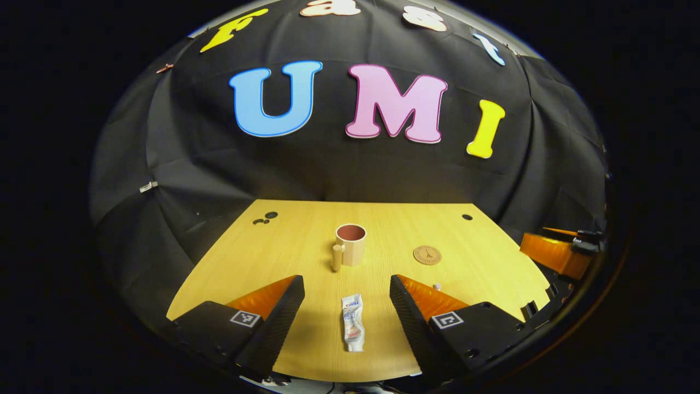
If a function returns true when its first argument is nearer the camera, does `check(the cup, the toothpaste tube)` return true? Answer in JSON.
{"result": "no"}
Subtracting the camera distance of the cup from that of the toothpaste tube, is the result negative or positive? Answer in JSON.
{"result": "negative"}
